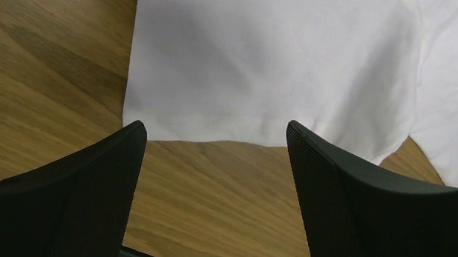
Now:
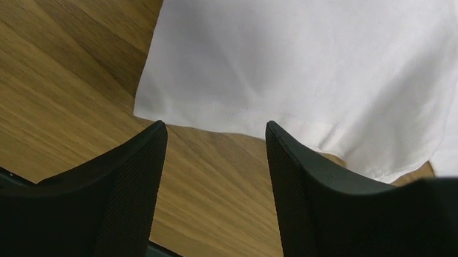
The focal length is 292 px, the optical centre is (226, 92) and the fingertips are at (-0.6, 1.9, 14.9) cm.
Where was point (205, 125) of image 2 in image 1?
[192, 137]
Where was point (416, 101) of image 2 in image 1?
[384, 86]
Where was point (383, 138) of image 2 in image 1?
[362, 126]
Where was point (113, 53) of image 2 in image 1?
[97, 82]
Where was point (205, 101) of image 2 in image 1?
[188, 113]
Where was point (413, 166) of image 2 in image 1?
[393, 147]
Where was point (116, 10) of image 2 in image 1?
[93, 43]
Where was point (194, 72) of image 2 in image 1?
[172, 88]
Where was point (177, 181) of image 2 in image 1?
[176, 194]
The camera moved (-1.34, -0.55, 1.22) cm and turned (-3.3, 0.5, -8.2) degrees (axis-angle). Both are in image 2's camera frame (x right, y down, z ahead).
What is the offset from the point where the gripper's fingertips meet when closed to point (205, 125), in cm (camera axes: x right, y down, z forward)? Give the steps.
Match in image 1: (192, 137)
Lens distortion: small
Corrected for the turn = (192, 137) rotated by (3.3, -0.5, 8.2) degrees = (185, 115)
Parallax in x = 185 - 205 = -20 px
Pixels from centre = 185 - 226 = -41 px
Depth = (focal length * move right - pixels from centre * move ahead) / parallax = (292 * (-1.34) - (-41) * 1.22) / (-20) = (-391.28 - (-50.02)) / (-20) = -341.26 / (-20) = 17.1 cm
Right of the camera = (x - centre x) * depth / focal length = (205 - 226) * 17.1 / 292 = -1.2 cm
Down from the camera = (y - centre y) * depth / focal length = (125 - 92) * 17.1 / 292 = 1.9 cm
Offset = (right, down, depth) - fingertips = (-1.2, 1.9, 17.1) - (-0.6, 1.9, 14.9) = (-0.6, 0.0, 2.2) cm
Would the fingertips close on that exact spot? maybe
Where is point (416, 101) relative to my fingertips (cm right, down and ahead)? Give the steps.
Match in image 1: (384, 86)
Lens distortion: small
Corrected for the turn = (384, 86) rotated by (3.3, -0.5, 8.2) degrees = (381, 92)
Parallax in x = 381 - 416 = -35 px
Pixels from centre = 381 - 226 = 155 px
Depth = (focal length * move right - pixels from centre * move ahead) / parallax = (292 * (-1.34) - 155 * 1.22) / (-35) = (-391.28 - 189.1) / (-35) = -580.38 / (-35) = 16.6 cm
Right of the camera ~ 11.0 cm
Down from the camera ~ 0.5 cm
Offset = (right, down, depth) - fingertips = (11.0, 0.5, 16.6) - (-0.6, 1.9, 14.9) = (11.6, -1.4, 1.7) cm
Would the fingertips close on that exact spot? no
